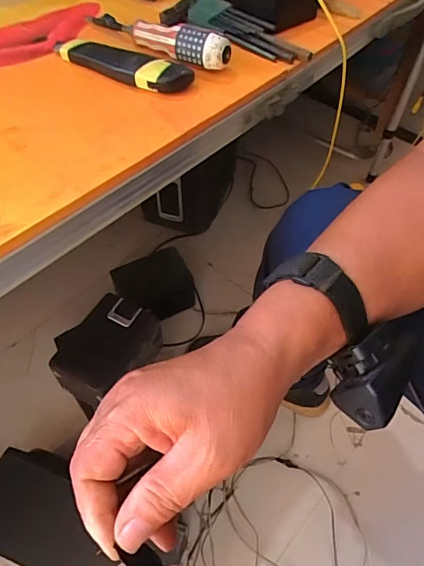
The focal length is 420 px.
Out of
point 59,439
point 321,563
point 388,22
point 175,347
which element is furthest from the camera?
point 175,347

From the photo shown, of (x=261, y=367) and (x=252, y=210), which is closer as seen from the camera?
(x=261, y=367)

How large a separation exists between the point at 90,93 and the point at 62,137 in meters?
0.069

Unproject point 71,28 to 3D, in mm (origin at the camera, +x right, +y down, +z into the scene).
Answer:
(-163, -294, 487)

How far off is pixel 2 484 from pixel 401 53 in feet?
3.227

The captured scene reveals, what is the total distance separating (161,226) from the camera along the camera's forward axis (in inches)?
39.81

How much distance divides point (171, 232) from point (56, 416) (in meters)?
0.491

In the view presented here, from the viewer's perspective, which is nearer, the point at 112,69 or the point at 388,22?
the point at 112,69

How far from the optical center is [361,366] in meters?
0.253

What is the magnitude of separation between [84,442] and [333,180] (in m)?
1.030

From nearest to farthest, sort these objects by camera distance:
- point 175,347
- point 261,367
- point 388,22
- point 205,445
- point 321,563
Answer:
point 205,445 → point 261,367 → point 388,22 → point 321,563 → point 175,347

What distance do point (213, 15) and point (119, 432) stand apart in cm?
45.2

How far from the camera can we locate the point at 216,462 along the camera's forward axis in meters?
0.201

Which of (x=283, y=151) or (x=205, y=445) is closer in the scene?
(x=205, y=445)

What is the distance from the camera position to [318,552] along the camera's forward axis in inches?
25.24

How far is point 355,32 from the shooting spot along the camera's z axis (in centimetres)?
48.8

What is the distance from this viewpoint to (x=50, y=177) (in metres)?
0.326

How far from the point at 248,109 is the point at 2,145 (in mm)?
228

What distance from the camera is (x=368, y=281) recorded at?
261 mm

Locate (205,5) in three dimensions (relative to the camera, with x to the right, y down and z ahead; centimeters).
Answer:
(-0.7, -30.8, 46.8)

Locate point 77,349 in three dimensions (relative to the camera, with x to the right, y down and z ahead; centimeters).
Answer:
(-18.7, 9.3, 58.5)

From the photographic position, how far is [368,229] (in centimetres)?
27.2

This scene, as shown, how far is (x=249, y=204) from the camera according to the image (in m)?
1.066
